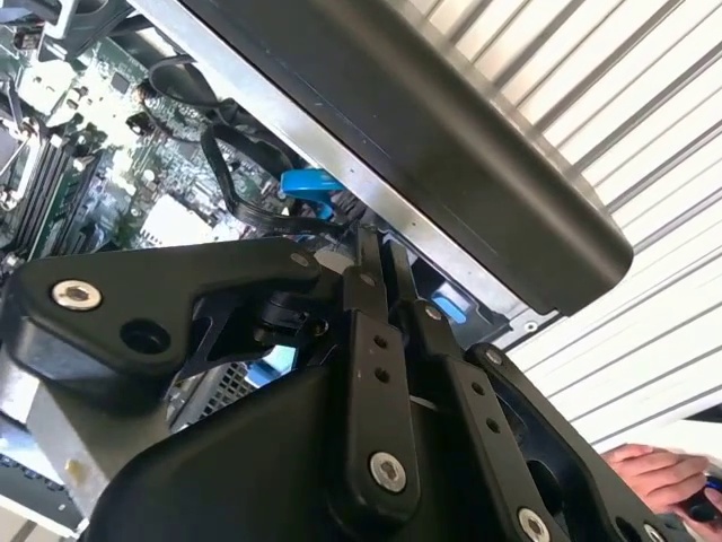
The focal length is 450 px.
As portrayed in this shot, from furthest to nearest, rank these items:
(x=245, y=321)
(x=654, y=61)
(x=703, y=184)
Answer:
(x=703, y=184), (x=654, y=61), (x=245, y=321)

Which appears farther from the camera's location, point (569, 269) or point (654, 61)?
point (654, 61)

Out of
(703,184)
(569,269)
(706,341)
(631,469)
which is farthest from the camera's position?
(631,469)

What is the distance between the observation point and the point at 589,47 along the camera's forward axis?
253mm

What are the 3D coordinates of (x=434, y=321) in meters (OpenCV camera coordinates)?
(0.021, 0.015, 0.125)

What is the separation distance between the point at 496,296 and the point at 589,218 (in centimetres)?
4.2

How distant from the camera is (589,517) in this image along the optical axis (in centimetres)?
8.3

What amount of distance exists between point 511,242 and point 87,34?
176mm

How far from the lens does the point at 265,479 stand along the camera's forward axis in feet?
0.209

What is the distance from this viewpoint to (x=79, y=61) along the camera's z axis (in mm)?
304

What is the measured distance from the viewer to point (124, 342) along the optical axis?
0.069 m

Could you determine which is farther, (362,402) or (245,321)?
(245,321)

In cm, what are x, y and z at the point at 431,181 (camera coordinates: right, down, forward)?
(2.4, -2.9, 14.8)

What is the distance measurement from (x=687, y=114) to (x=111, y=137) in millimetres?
386

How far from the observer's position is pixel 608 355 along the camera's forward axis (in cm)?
36.7

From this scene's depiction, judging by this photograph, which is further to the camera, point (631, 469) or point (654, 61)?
point (631, 469)

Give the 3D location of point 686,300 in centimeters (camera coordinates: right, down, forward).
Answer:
(24.2, 2.4, 32.7)

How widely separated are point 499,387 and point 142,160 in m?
0.318

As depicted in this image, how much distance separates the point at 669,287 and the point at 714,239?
0.044 meters

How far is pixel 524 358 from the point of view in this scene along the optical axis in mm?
388

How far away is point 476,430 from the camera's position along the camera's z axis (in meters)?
0.081

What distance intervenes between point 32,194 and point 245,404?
39.1 centimetres

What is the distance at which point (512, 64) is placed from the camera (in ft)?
0.873
